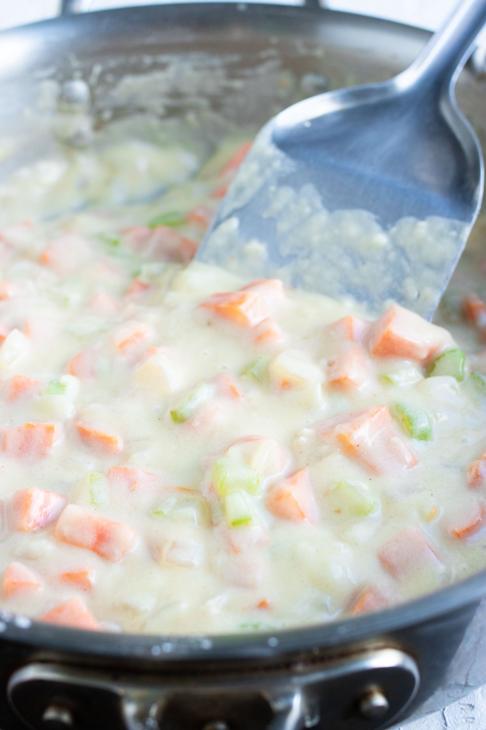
Question: Please report the distance between the lens and the diced celery at [184, 509]. (Unit: millimeters) Reply in plain English.
Answer: Relative to the camera, the diced celery at [184, 509] sits at a depth of 233 millimetres.

Question: How much deeper does the spot at [383, 38] sit in the image than the orange carrot cube at [406, 336] (millimeters)? Reply in plain English.
Answer: Relative to the orange carrot cube at [406, 336], the spot at [383, 38] is further back by 62 millimetres.

Question: Estimate depth: the diced carrot at [369, 439]. (Unit: millimeters) Reply in plain English.
Answer: The distance between the lens and the diced carrot at [369, 439] is 244 millimetres.

Question: The spot at [261, 214] and the green celery piece at [234, 477]: which of them is farther from the lens? Reply in plain English.
Answer: Of the spot at [261, 214] and the green celery piece at [234, 477], the one farther from the camera is the spot at [261, 214].

